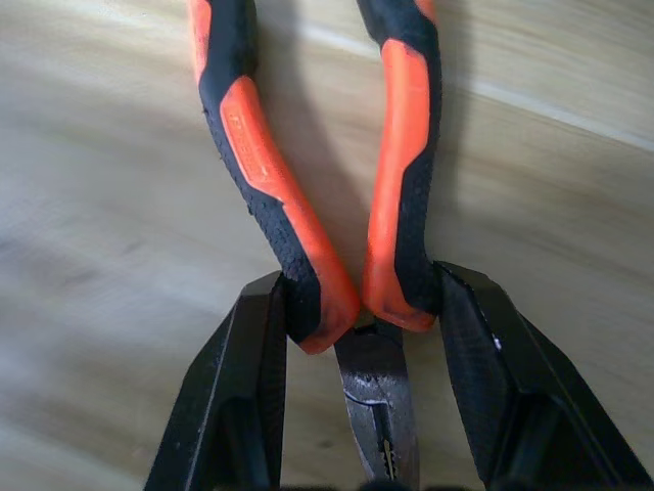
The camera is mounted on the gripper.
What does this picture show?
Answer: A black two-fingered gripper is positioned around a pair of pliers with orange and black handles on a light wood-grain surface.
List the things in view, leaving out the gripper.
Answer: pliers, wood-grain surface
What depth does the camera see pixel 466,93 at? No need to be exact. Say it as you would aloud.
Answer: Ten centimetres.
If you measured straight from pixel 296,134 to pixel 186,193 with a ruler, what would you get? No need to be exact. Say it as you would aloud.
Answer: Three centimetres.
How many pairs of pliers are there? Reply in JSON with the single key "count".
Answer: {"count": 1}
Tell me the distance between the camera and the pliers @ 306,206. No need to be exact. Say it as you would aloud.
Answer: Nine centimetres.
